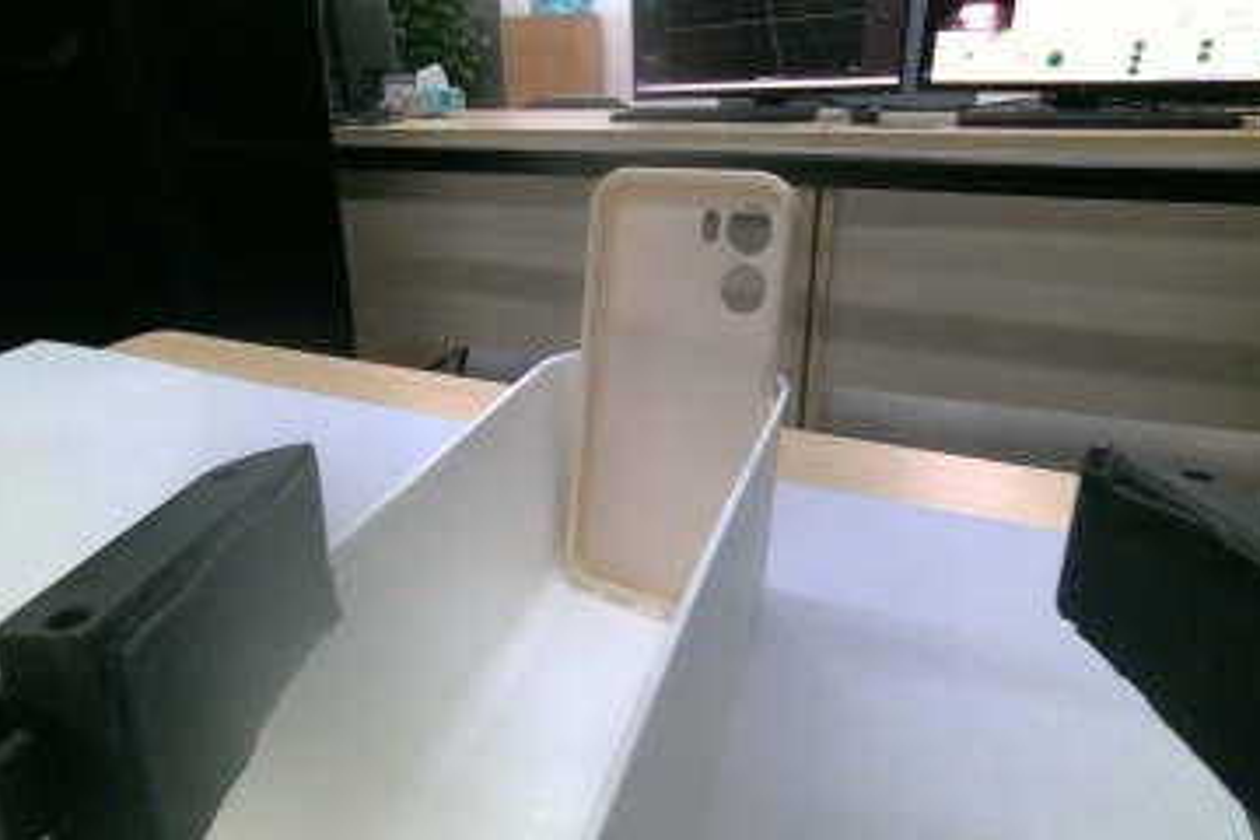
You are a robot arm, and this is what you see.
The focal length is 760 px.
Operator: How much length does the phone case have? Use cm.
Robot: 17.0 centimetres
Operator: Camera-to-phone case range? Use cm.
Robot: 27.7 centimetres
